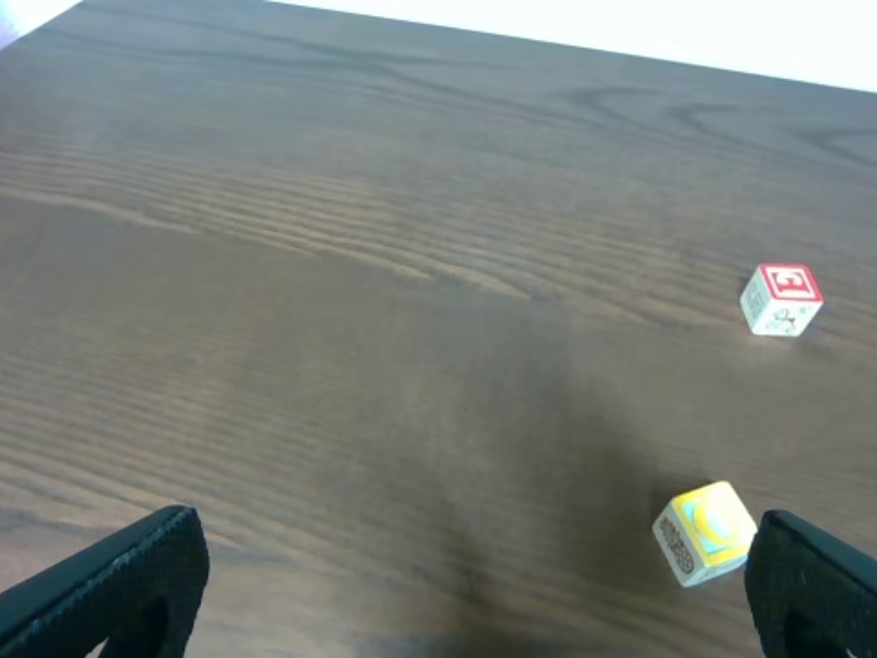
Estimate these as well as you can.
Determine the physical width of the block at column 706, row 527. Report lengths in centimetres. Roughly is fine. around 4 cm
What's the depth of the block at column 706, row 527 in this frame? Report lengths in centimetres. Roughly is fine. around 24 cm
